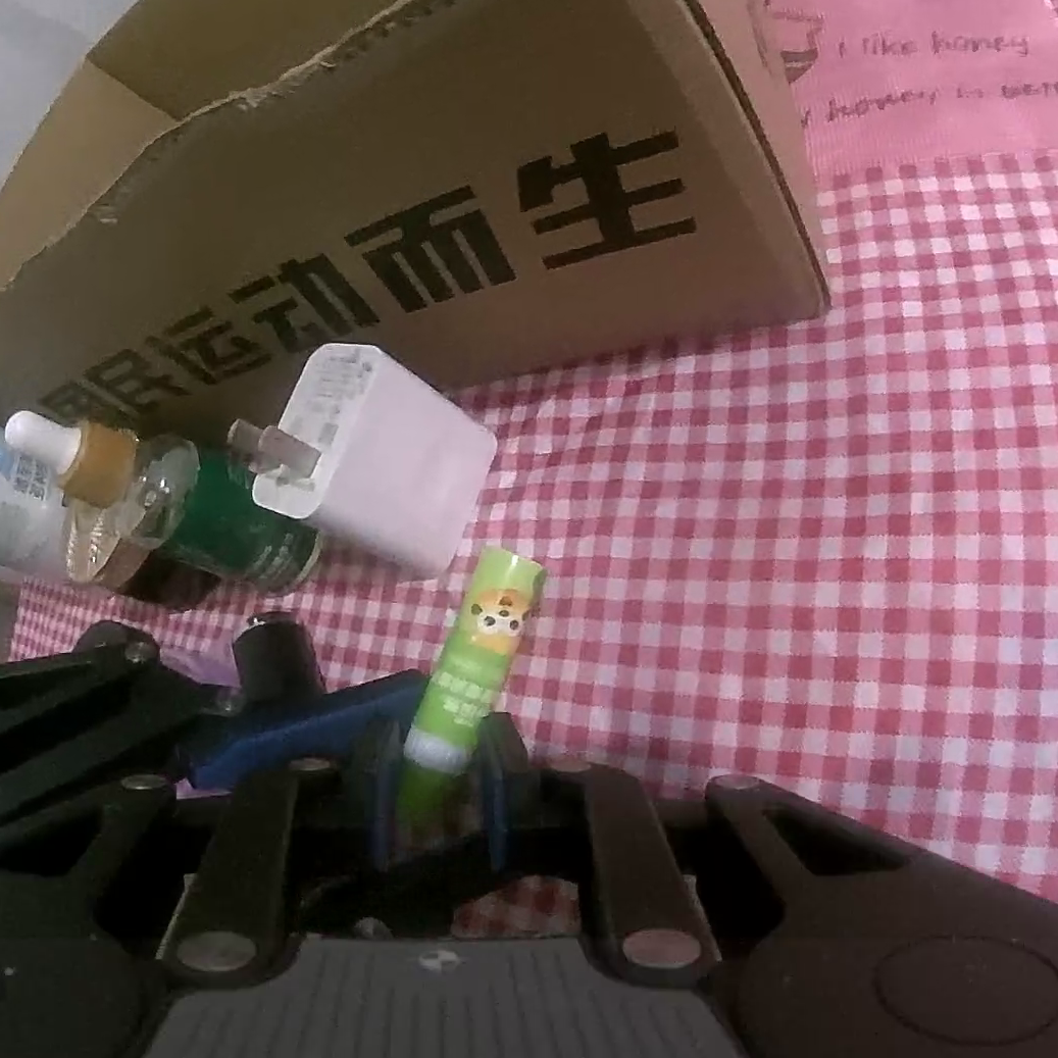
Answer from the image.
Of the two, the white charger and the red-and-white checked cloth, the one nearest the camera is the red-and-white checked cloth.
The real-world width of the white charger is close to 5.2 centimeters.
